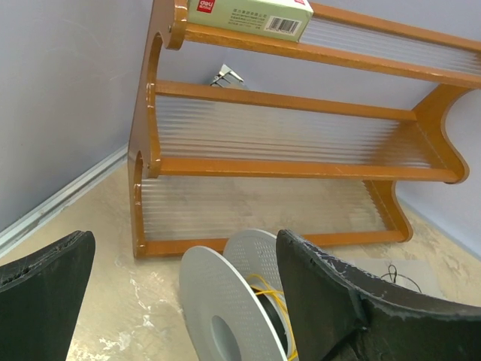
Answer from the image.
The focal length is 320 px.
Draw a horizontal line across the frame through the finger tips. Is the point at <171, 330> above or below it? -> below
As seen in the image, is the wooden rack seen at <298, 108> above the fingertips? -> yes
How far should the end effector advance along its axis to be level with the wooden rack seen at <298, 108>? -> 32.3 centimetres
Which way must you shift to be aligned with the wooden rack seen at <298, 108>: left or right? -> right
